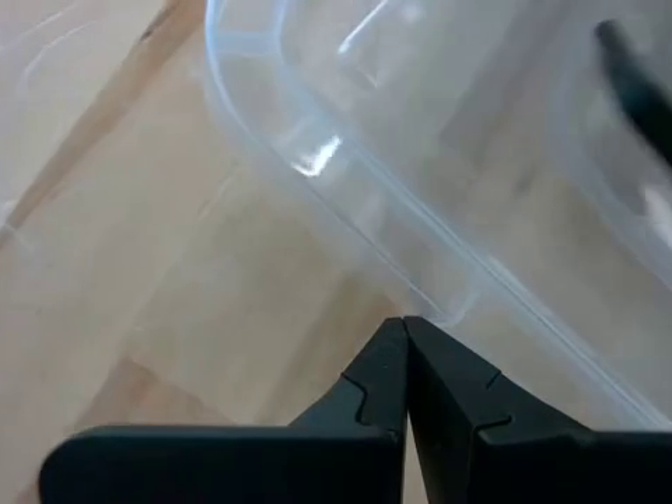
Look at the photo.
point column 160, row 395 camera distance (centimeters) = 13.6
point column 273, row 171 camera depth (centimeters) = 13.6
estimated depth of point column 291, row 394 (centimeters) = 13.8
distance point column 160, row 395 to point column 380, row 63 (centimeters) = 11.9
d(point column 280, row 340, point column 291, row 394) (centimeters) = 1.7
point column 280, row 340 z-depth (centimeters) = 13.7
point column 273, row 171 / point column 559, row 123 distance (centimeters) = 9.2
